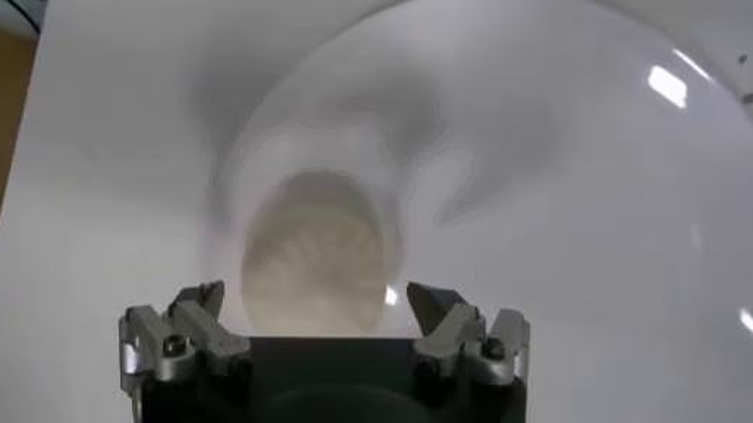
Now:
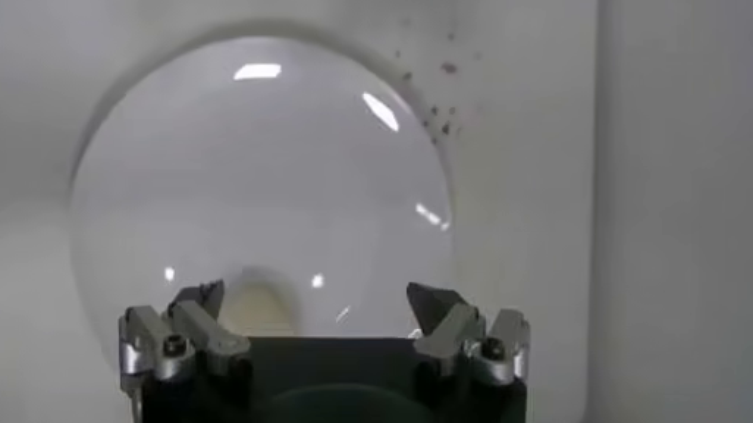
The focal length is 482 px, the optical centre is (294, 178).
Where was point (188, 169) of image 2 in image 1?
[387, 168]
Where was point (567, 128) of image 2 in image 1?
out of view
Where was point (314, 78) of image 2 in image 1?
[615, 71]
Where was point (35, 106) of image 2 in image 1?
[199, 37]
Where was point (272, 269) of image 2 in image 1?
hidden
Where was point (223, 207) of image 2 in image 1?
[423, 233]
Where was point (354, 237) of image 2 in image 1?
[606, 321]
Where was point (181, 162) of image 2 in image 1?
[380, 155]
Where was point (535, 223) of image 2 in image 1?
out of view
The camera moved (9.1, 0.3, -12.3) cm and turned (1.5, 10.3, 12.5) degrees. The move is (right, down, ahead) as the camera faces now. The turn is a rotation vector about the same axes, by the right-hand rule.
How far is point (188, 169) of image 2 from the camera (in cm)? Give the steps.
In image 1: (387, 168)
Lens distortion: small
With the camera's turn undone = (387, 168) rotated by (-1.5, -10.3, -12.5) degrees = (297, 170)
Disparity in x = 297 − 188 = 109 px
Pixels from centre = 297 − 294 = 3 px
Depth = (focal length × move right − pixels from centre × move ahead) / disparity = (482 × 9.1 − 3 × (-12.3)) / 109 = (4386.2 − (-36.9)) / 109 = 4423.1 / 109 = 40.6 cm
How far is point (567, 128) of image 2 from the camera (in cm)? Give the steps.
In image 1: out of view, so can't triangulate
Depth by eye ≈ 45.9 cm
